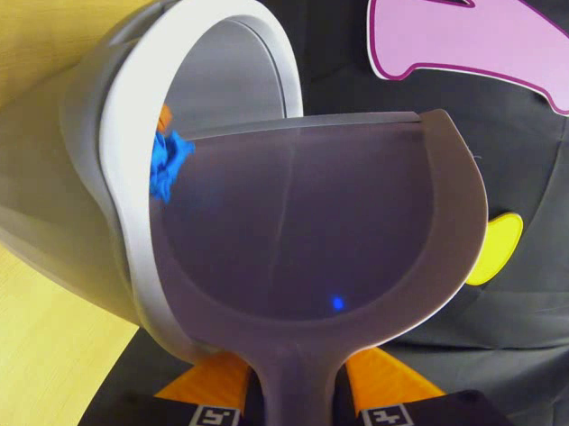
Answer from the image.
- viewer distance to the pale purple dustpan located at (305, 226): 6in
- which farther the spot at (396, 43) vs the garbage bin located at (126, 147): the spot at (396, 43)
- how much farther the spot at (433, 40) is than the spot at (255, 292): 4in
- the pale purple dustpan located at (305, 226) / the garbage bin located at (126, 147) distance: 4in
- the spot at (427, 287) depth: 4in
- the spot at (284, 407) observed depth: 3in
